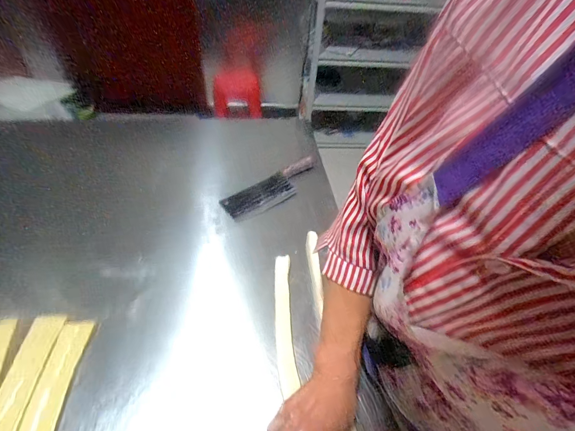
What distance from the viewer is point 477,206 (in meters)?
0.180

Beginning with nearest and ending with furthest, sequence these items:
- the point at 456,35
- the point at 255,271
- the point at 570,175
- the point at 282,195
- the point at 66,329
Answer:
the point at 570,175, the point at 456,35, the point at 66,329, the point at 255,271, the point at 282,195

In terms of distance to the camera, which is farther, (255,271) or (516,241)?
(255,271)

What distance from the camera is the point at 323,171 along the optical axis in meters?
0.773

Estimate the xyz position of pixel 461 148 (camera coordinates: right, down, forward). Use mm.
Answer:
(117, -45, 192)

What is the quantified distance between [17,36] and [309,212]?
0.549 m

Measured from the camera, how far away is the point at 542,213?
15.3 centimetres

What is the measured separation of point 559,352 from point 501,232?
66 mm

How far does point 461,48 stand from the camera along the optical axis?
18.6 centimetres

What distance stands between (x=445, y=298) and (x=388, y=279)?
4.3 centimetres

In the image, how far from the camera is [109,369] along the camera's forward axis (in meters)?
0.435

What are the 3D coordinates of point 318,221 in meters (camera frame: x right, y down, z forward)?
(0.074, 0.015, 0.683)

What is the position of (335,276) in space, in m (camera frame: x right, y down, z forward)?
(0.058, 0.075, 0.348)

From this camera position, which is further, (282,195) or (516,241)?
(282,195)

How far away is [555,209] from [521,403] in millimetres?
112

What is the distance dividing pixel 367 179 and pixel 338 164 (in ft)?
1.636

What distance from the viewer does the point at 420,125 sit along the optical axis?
0.226 metres

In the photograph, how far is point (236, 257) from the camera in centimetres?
60.2

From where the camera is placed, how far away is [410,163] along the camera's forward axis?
223mm

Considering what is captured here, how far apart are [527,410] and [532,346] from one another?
0.129 ft

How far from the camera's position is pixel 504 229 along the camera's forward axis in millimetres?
166

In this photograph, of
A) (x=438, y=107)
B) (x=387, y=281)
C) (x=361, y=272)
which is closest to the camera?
(x=438, y=107)

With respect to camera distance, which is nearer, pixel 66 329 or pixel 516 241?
pixel 516 241
